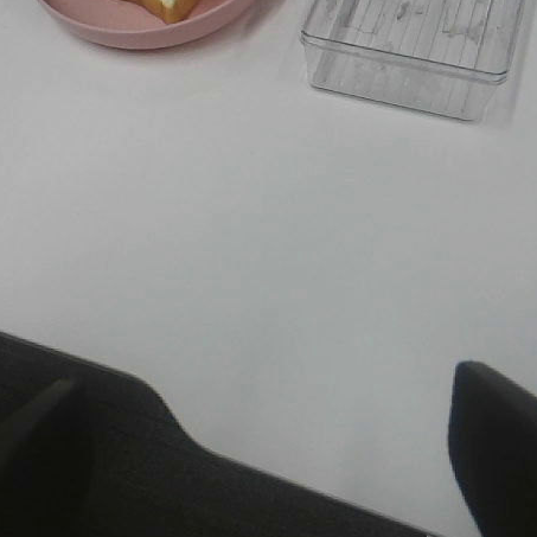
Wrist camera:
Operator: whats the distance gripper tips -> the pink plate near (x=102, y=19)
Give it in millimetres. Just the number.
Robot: 419
